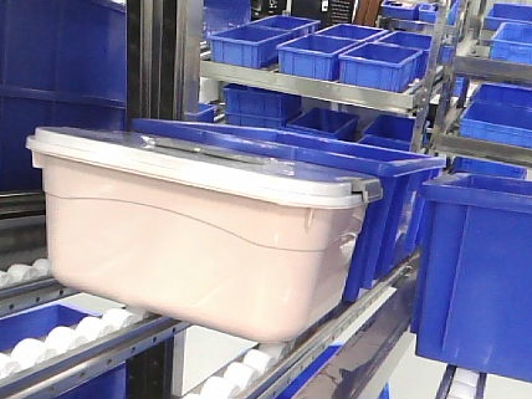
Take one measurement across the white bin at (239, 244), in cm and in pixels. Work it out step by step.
Real size ≈ 28.9 cm
Opposite edges: (48, 210), (348, 264)
Size in pixels = √((348 - 48)² + (264 - 210)²) = 305 px
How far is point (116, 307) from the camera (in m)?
0.606
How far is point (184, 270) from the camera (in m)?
0.551
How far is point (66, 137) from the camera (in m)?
0.546
